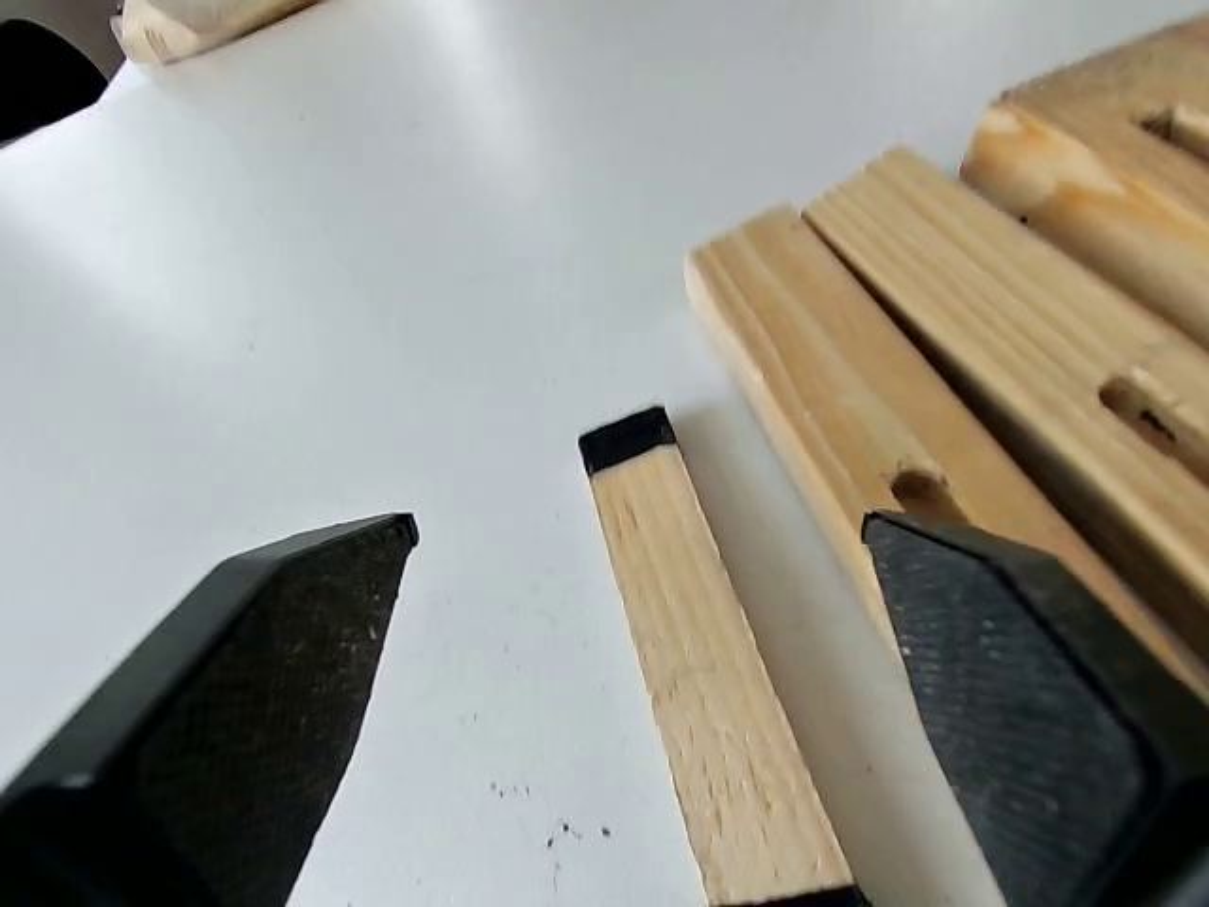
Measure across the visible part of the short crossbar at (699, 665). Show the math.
True size: about 2.6 cm
Opposite edges: (646, 687), (757, 642)
Size in pixels = sqrt((757 - 646)^2 + (687 - 642)^2) = 120 px
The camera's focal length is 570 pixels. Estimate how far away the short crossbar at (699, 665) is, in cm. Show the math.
Distance = focal length * true size / size in pixels = 570 * 2.6 / 120 = 12.3 cm
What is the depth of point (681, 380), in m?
0.175
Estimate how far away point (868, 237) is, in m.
0.171
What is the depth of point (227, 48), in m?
0.442
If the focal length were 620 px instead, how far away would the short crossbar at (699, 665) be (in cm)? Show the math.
Distance = focal length * true size / size in pixels = 620 * 2.6 / 120 = 13.4 cm
